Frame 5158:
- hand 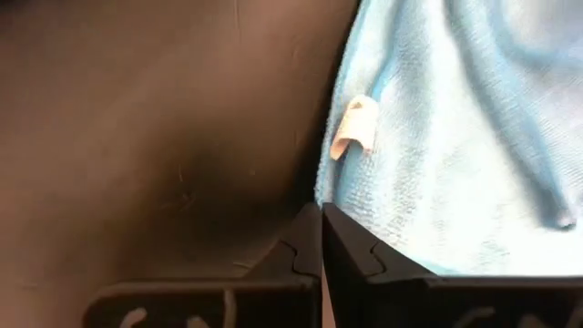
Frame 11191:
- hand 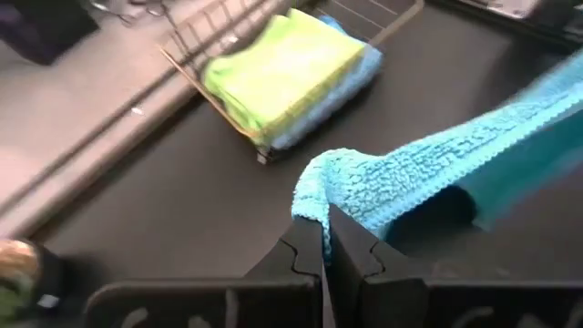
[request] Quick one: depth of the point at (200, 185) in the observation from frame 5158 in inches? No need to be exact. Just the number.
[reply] 4
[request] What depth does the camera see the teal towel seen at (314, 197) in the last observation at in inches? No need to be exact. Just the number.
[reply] 4
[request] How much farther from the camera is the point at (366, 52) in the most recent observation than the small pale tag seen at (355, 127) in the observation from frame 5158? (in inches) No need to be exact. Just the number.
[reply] 12
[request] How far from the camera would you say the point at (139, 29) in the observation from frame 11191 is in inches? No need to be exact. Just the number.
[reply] 84
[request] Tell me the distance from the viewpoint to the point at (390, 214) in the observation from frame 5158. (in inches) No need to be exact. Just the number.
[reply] 5
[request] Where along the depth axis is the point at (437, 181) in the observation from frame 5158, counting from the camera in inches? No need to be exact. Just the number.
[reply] 6
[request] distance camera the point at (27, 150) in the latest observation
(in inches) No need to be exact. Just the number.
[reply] 68
